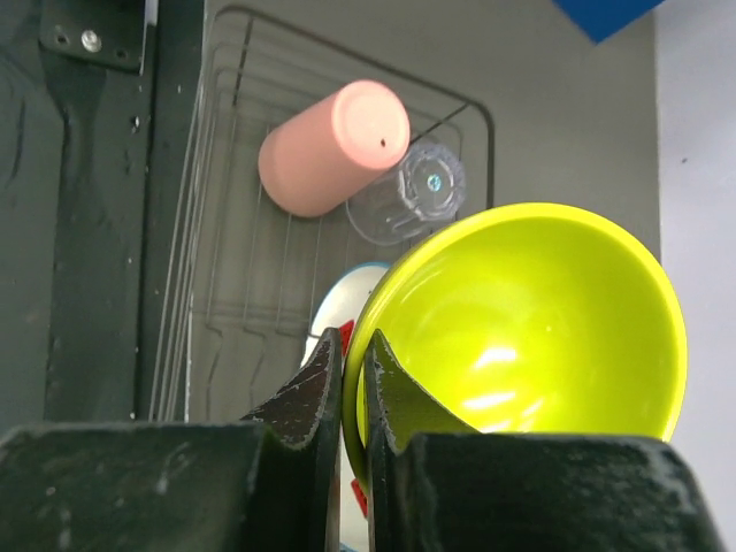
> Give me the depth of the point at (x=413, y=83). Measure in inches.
19.9 in.
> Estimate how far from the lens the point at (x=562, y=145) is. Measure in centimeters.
61.6 cm.
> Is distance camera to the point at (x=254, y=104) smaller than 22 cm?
Nope.
